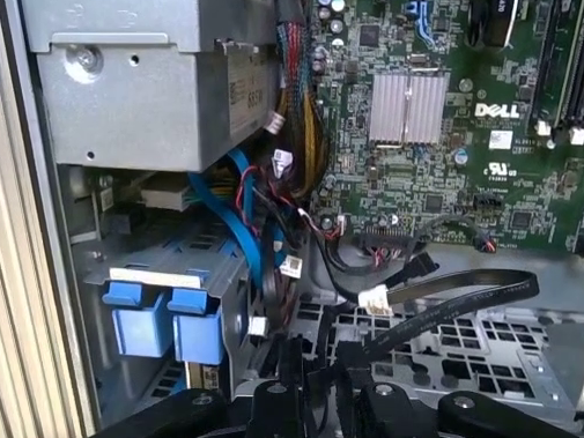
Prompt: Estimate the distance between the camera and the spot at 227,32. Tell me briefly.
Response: Somewhere near 183 mm.

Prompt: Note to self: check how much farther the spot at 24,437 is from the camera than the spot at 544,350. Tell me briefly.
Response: By about 194 mm.

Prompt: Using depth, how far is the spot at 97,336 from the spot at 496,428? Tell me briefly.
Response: Roughly 199 mm.

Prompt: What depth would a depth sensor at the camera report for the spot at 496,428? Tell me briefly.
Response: I'd say 94 mm.

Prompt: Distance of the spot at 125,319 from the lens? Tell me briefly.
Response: 215 mm.

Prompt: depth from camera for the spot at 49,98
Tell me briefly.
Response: 172 mm, roughly.

